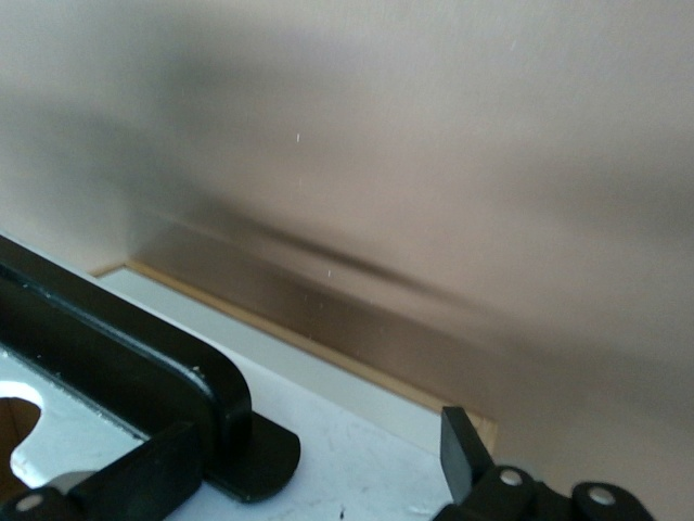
Distance, the point at (338, 433) to the point at (68, 81)? [inches] Roughly is fine. Tell me briefly. About 13 inches, straight-line.
Okay, the point at (217, 321) versus the point at (429, 233): which one's closer to the camera? Tell me briefly. The point at (429, 233), I think.
Does this frame include the panel? Yes
